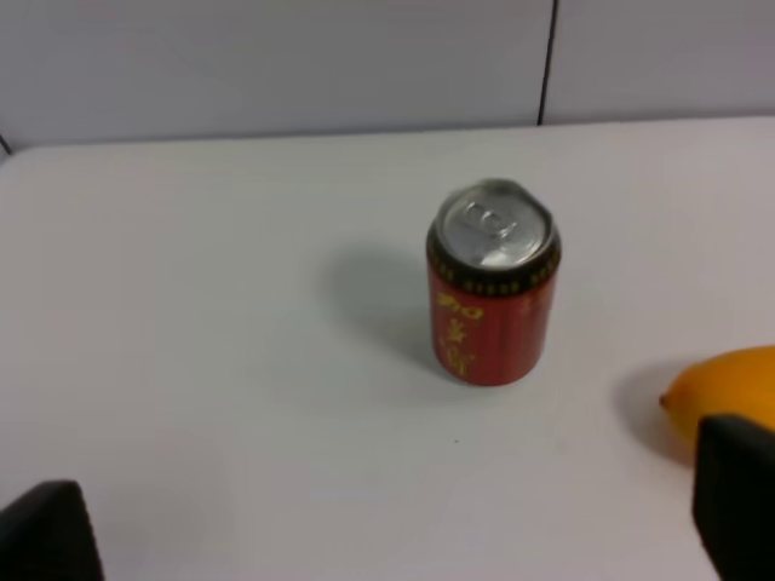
Would you mind estimating how wide the red can is?
A: 114 millimeters B: 227 millimeters C: 58 millimeters
C: 58 millimeters
Can you tell how far the red can is from the camera?
A: 168 millimeters B: 334 millimeters
B: 334 millimeters
